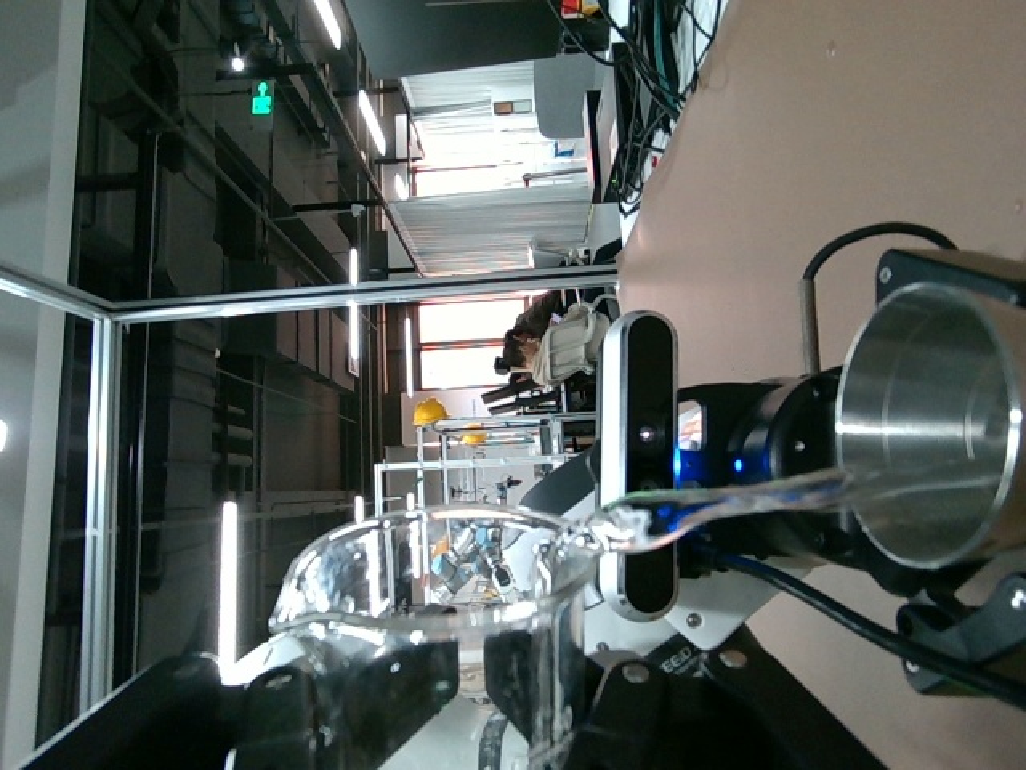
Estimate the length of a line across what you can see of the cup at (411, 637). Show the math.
Actual size ≈ 5.0 cm
Edge pixels: (295, 637), (581, 637)
Size in pixels = 581 − 295 = 286 px
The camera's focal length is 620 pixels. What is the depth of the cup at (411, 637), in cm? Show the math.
Distance from the camera = focal length × actual size ÷ size in pixels = 620 × 5.0 ÷ 286 = 10.8 cm
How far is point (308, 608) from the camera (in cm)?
11.9
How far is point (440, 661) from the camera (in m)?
0.104
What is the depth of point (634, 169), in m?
1.049
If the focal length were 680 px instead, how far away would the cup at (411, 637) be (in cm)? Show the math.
Distance from the camera = focal length × actual size ÷ size in pixels = 680 × 5.0 ÷ 286 = 11.9 cm
